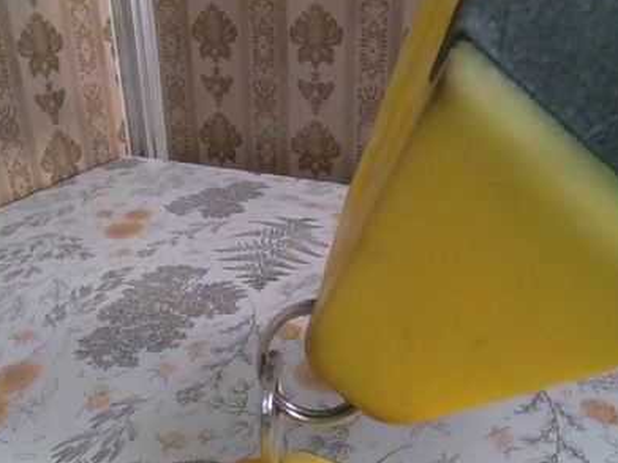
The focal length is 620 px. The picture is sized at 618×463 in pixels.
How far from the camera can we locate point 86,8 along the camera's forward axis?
0.766m

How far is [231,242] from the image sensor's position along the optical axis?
0.584 m

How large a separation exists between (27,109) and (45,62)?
0.205 feet

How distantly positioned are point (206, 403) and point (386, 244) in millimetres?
330

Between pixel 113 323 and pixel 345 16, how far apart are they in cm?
45.3

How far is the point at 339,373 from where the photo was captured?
70 mm

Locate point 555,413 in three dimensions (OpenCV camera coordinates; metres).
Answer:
(0.143, 0.106, 0.361)

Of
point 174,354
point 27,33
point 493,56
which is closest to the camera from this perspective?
point 493,56

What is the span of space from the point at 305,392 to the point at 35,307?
23.6cm

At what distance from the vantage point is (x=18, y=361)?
1.322 feet

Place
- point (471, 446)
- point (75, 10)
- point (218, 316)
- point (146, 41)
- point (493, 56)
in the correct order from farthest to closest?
point (146, 41), point (75, 10), point (218, 316), point (471, 446), point (493, 56)

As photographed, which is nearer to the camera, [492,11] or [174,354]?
[492,11]

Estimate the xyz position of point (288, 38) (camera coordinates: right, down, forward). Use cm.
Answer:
(-2.6, -23.2, 75.7)

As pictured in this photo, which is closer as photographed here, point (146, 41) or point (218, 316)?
point (218, 316)

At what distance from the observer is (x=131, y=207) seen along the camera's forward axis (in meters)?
0.665

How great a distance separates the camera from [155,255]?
558 millimetres

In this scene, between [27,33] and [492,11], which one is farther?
[27,33]

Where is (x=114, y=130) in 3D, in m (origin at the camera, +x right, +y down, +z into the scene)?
(-0.270, -0.140, 0.844)

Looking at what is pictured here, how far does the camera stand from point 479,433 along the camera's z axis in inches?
13.57

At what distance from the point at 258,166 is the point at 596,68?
0.797 metres

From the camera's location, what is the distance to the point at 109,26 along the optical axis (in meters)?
0.807

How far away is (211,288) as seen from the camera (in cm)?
50.0

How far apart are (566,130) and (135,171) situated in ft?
2.546
